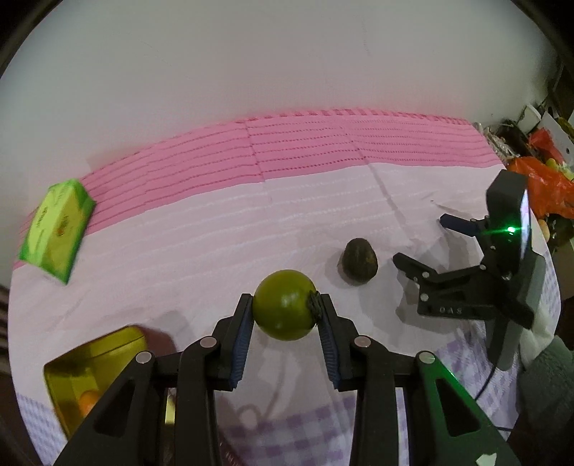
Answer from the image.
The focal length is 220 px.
By my estimate, the spot at (159,170) is 267 millimeters from the camera.
Along the camera's viewing axis, the round glossy green fruit near (284,305) is 102 millimeters out.
The image puts the pink striped cloth near (305,201) at a depth of 246 millimeters.
With the spot at (380,353) set to zero depth, the spot at (151,243) sits at 149 millimeters.
From the lens, the spot at (165,252) is about 212 millimeters away.
Behind the spot at (338,357), at a greater camera distance, sits the spot at (262,255), by 145 millimeters.
Measured from the camera, the spot at (225,308) is 189 millimeters away.
